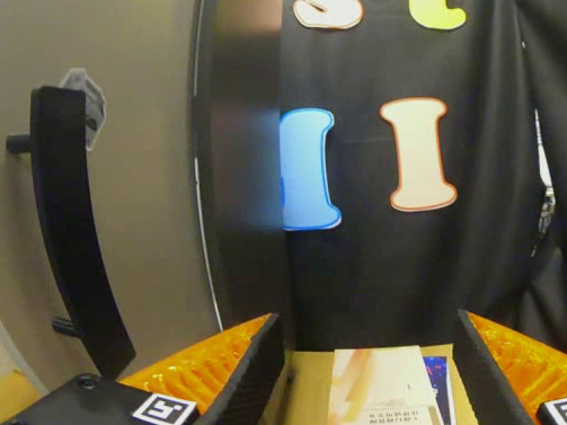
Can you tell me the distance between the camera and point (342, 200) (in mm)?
845

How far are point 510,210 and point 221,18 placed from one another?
2.684ft

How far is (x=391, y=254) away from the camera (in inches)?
33.42

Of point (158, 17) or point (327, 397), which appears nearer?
point (158, 17)

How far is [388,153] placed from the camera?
2.674 ft

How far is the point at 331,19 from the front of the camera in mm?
790

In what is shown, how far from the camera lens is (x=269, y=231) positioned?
0.555m

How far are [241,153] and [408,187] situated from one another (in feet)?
1.760

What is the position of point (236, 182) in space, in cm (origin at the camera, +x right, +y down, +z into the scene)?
(-5.3, -3.7, 39.6)

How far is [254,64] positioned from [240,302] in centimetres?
33.7

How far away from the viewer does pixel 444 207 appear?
81.4 cm

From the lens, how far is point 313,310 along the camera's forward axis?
2.964 ft

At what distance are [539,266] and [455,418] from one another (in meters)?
0.517

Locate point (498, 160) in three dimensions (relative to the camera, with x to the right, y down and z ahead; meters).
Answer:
(0.533, -0.138, 0.765)

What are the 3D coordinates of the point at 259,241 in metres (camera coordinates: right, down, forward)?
(-0.034, 0.046, 0.495)

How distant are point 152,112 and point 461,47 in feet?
2.761

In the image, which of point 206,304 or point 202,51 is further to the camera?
point 206,304

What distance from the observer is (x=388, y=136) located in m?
0.810

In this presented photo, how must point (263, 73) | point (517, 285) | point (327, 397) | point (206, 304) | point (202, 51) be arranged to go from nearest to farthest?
point (202, 51)
point (206, 304)
point (263, 73)
point (327, 397)
point (517, 285)

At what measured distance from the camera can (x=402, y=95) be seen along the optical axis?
31.17 inches

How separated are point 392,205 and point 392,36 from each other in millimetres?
495

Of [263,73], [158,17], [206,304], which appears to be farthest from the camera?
[263,73]

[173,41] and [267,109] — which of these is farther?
[267,109]
